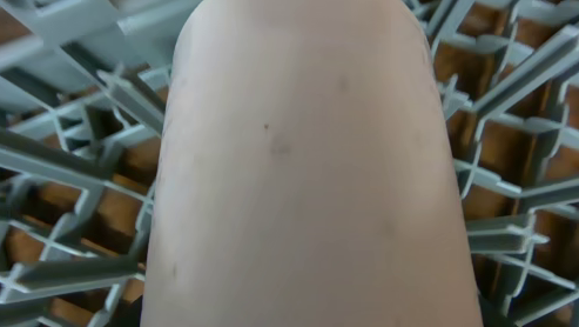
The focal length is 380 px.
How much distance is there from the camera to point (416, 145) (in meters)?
0.072

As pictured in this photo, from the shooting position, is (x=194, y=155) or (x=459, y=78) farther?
(x=459, y=78)

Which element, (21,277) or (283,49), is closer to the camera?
(283,49)

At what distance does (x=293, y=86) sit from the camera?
2.74 inches

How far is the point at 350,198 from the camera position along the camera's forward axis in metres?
0.063

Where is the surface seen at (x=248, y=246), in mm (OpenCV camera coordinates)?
(-6, 13, 60)

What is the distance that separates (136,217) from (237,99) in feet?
0.545

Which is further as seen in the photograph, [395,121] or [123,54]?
[123,54]

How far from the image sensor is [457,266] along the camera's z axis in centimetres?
6.8

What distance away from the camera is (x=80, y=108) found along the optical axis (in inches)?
8.37

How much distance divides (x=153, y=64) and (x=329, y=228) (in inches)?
7.26

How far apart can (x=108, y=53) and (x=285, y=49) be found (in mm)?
158

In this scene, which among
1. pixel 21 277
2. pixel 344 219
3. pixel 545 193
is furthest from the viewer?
pixel 545 193

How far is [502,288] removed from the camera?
0.184 meters

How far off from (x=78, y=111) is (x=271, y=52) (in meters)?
0.182

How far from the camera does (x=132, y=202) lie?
0.704 ft

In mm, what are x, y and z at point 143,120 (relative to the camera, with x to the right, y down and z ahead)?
(-59, -18, 158)

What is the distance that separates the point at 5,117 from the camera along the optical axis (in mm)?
220

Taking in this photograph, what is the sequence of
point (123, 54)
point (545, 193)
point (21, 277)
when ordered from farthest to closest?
point (123, 54)
point (545, 193)
point (21, 277)

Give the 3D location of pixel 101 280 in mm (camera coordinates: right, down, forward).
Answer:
(-78, 49, 160)

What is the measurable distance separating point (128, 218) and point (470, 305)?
190 millimetres

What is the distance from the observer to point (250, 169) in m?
0.065
